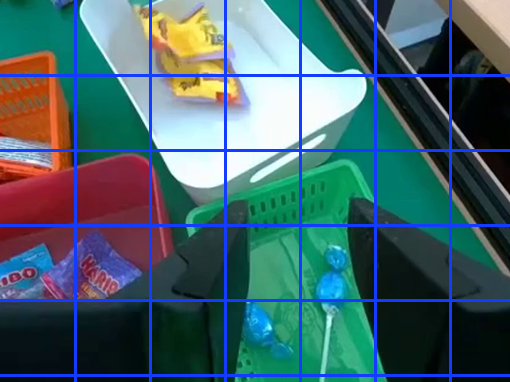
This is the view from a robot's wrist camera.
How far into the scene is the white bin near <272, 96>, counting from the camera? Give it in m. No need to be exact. 0.34 meters
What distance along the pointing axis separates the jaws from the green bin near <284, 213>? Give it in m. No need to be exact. 0.15 meters
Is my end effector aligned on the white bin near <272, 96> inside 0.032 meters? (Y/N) Y
